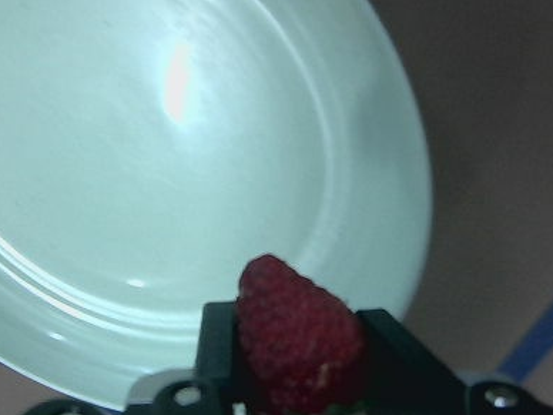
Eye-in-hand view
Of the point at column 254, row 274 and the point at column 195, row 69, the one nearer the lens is the point at column 254, row 274.
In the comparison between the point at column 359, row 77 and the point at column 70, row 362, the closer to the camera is the point at column 359, row 77.
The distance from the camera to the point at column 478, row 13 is 16.6 cm.
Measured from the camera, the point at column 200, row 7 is 17.3 cm away.
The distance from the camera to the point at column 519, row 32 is 16.6 cm.
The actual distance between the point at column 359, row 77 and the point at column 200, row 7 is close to 4.6 cm.
